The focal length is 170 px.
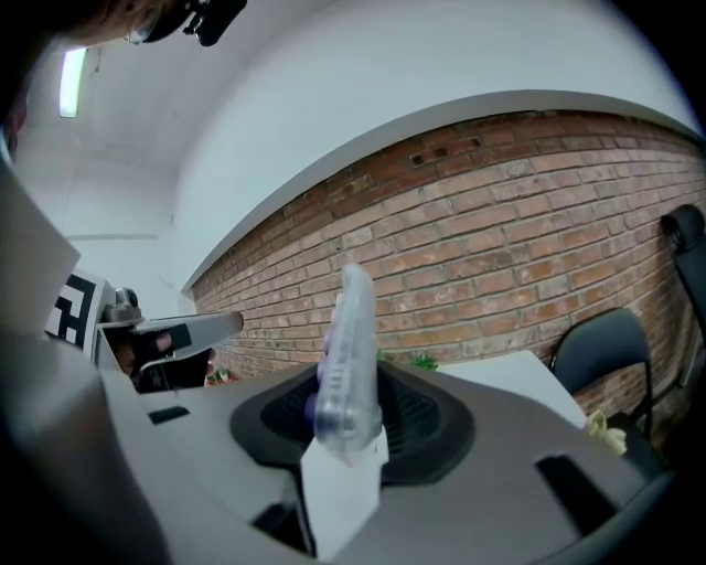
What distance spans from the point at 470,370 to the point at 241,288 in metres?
1.108

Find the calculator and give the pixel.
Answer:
(351, 330)

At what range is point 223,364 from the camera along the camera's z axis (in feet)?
3.853

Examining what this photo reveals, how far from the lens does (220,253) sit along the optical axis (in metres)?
0.818

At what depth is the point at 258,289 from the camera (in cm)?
77.7

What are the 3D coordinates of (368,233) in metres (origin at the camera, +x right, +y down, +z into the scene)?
(0.046, -0.147, 0.505)

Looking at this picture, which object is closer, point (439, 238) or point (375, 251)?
point (439, 238)

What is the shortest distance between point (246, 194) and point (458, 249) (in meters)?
0.769

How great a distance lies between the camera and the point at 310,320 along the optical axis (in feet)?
2.092

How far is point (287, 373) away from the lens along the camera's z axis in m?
0.086

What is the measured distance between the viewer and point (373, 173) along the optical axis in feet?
1.563

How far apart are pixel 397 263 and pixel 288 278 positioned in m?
0.451

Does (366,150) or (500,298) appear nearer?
(500,298)

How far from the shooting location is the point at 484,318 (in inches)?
14.94

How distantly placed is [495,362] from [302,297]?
680 millimetres

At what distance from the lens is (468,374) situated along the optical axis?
352 millimetres

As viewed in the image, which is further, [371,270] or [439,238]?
[371,270]

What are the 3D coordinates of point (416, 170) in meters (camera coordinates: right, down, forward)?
(0.183, -0.324, 0.422)
